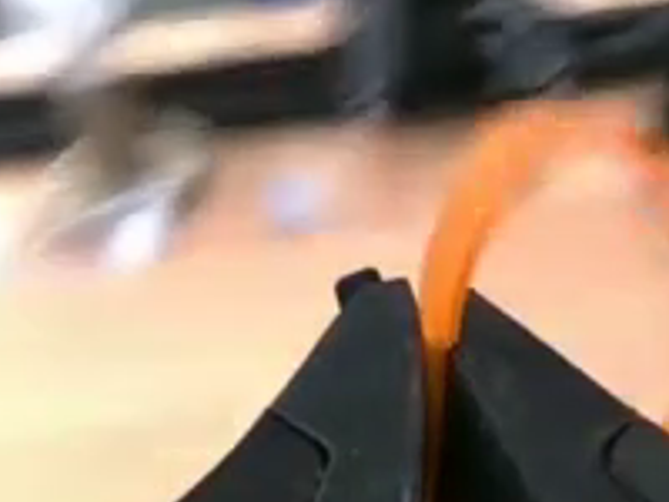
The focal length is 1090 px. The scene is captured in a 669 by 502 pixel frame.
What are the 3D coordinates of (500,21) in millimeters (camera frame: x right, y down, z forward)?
(98, -136, 633)

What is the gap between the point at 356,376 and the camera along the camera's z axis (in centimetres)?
8.3

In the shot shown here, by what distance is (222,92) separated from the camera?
0.674m

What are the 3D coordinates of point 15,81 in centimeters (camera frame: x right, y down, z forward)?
(-21.6, -11.4, 72.1)

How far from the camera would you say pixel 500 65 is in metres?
0.628

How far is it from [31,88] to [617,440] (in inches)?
26.87

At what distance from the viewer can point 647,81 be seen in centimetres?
63.4

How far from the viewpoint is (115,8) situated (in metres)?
0.553

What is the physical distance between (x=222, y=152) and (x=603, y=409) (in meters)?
0.579

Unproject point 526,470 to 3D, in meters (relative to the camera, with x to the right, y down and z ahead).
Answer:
(0.012, 0.014, 0.069)

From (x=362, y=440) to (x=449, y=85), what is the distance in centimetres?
57.0

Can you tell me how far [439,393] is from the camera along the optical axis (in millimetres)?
88

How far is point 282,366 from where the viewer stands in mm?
271

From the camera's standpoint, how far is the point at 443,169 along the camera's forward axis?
0.598 meters

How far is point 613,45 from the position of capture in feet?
2.060
